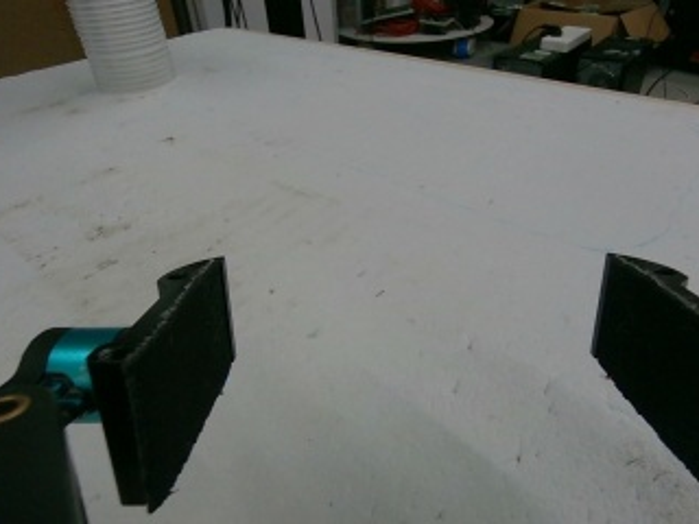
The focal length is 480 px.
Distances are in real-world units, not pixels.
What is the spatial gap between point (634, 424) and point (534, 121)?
233 mm

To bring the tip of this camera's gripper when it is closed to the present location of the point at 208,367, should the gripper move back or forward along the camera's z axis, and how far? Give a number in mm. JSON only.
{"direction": "back", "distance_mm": 27}

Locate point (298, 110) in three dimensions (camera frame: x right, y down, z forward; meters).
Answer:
(-0.039, -0.116, 0.363)

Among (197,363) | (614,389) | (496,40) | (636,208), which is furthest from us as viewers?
(496,40)

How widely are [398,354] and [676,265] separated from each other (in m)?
0.124

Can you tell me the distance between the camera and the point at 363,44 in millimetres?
2678

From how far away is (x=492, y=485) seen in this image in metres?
0.127

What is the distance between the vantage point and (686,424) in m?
0.073

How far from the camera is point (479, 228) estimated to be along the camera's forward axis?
22.2 centimetres

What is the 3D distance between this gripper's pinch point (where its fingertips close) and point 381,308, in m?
0.073

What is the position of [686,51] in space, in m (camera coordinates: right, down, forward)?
(1.562, -0.977, 2.138)

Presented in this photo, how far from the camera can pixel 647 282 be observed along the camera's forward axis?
82mm

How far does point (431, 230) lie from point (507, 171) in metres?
0.074

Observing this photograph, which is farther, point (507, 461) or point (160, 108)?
point (160, 108)

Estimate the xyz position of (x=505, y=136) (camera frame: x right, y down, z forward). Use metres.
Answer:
(0.100, -0.080, 0.301)

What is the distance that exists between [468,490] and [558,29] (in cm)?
173.4

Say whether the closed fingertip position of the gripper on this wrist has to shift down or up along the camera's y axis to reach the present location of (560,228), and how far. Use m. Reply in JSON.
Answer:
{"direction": "up", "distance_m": 0.022}

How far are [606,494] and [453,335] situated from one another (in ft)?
0.218

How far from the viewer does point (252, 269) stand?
20.9 centimetres

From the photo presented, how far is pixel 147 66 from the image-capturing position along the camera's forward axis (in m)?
0.422

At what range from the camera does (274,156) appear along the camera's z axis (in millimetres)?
300

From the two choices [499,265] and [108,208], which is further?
[108,208]

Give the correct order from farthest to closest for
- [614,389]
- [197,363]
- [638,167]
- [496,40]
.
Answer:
1. [496,40]
2. [638,167]
3. [614,389]
4. [197,363]

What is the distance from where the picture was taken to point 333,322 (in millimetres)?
180

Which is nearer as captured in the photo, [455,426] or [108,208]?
[455,426]

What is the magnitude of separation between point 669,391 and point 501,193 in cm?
18.1

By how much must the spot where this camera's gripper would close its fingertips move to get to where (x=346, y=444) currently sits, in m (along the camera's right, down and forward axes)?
(-0.013, 0.047, 0.028)
